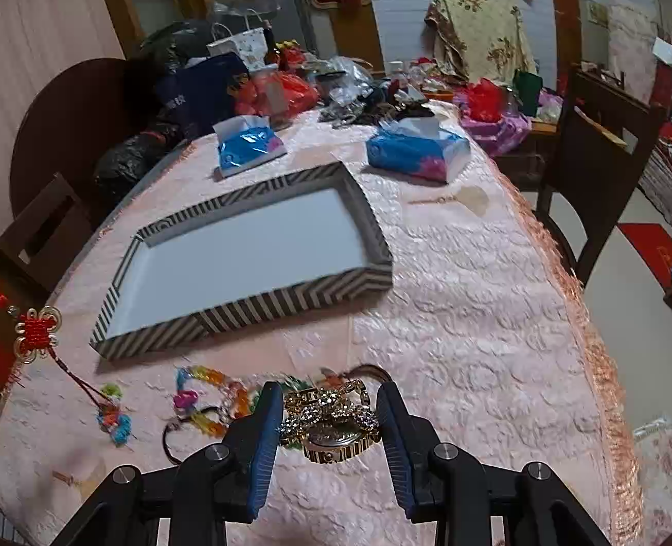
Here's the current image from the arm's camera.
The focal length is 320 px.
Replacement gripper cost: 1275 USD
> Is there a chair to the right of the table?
Yes, a dark wooden chair stands to the right of the table.
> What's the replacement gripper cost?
1275 USD
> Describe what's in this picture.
A gripper holds a shiny gold watch over a table with a pale pink cloth, where a striped open box, colorful bracelets and tissue packs are laid out, with clutter at the far end.
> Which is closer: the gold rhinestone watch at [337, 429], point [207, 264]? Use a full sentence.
In the depth comparison of the gold rhinestone watch at [337, 429] and point [207, 264], the closer one is the gold rhinestone watch at [337, 429].
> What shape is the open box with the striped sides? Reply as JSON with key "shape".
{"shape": "rectangular"}
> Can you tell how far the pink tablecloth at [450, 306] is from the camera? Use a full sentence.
The distance from the camera to the pink tablecloth at [450, 306] is 26.1 cm.
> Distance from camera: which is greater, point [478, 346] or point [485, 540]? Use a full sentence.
Given point [478, 346] and point [485, 540], the farther one from the lens is point [478, 346].
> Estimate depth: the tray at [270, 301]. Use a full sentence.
Relative to the camera, the tray at [270, 301] sits at a depth of 26.7 cm.
